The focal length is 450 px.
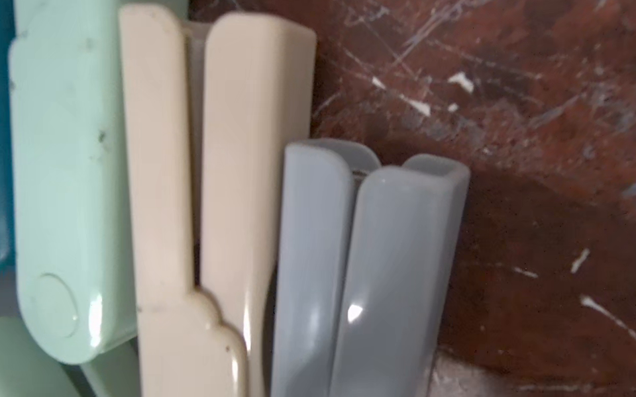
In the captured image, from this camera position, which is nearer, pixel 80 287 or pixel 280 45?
pixel 280 45

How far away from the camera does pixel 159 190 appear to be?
0.108 m

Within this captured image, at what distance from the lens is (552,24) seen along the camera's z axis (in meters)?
0.086

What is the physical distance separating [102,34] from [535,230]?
103 mm

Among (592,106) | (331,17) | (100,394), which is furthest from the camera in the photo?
(100,394)

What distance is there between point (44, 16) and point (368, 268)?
91 millimetres

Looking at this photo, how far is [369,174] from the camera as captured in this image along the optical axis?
0.278ft

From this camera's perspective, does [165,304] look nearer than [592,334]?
No

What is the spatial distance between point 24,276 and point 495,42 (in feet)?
0.430

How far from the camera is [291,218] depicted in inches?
3.78

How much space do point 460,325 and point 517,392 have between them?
0.021 meters

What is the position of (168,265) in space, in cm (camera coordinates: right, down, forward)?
(-3.3, 1.5, 11.1)

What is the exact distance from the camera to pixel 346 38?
0.353 ft

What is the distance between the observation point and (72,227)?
12.2 centimetres

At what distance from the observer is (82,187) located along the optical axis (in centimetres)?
11.8

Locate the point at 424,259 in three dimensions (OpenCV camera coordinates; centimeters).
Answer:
(2.0, 1.1, 8.1)

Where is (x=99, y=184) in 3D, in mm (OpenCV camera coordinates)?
(-49, -3, 116)

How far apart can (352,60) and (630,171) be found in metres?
0.066

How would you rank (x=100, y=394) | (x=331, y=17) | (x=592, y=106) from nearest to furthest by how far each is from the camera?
(x=592, y=106)
(x=331, y=17)
(x=100, y=394)

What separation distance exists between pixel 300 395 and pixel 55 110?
0.275 ft

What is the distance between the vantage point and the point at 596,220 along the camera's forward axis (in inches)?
3.43

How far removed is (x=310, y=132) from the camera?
11.6cm
